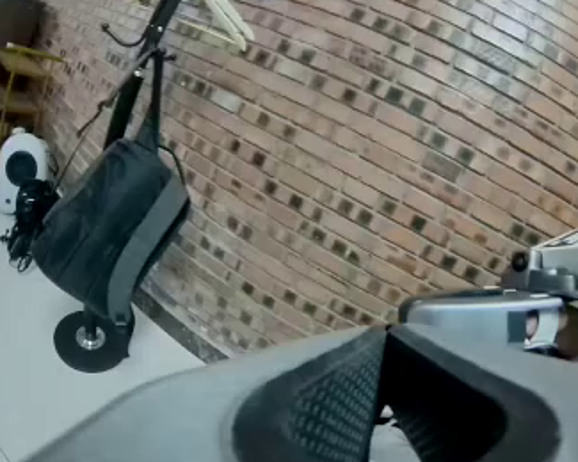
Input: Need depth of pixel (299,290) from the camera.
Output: ~0.905 m.
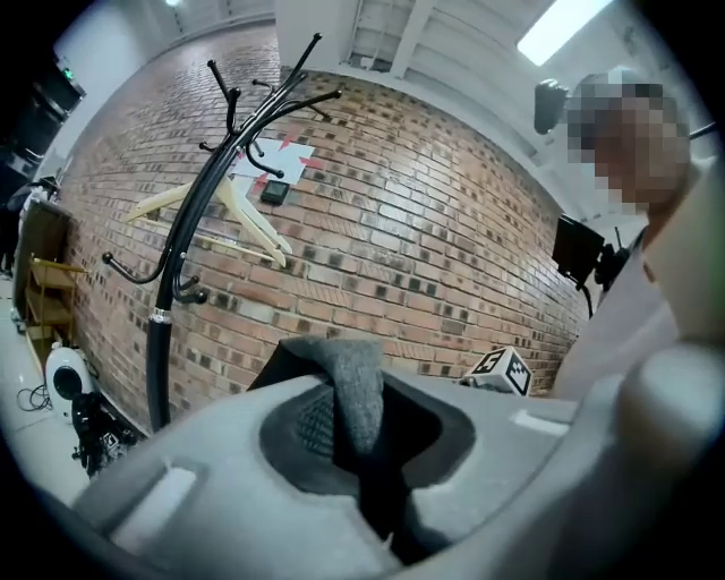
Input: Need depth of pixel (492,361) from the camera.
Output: ~0.211 m.
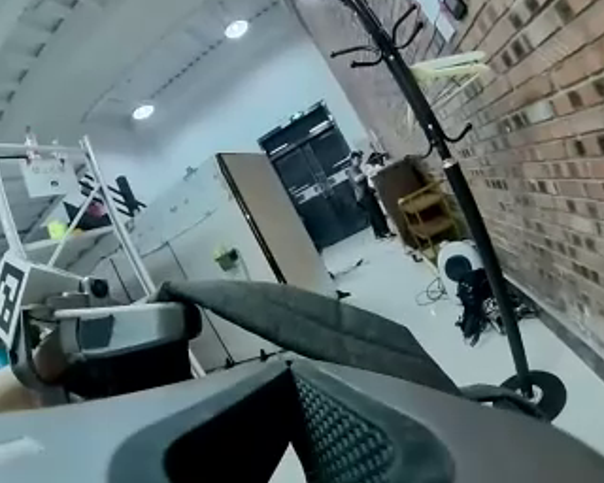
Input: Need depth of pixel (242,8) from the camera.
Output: ~4.799 m.
